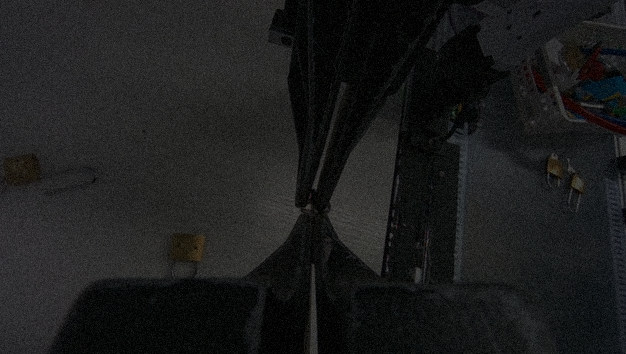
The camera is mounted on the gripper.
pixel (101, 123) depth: 390 mm
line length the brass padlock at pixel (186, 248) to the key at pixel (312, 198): 292 mm
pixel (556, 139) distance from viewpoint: 626 mm
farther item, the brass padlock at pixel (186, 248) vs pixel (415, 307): The brass padlock at pixel (186, 248)
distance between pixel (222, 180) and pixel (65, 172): 176 mm
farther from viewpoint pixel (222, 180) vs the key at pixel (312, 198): Pixel (222, 180)
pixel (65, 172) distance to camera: 365 mm
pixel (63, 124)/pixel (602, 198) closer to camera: Pixel (63, 124)
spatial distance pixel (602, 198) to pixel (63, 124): 904 mm
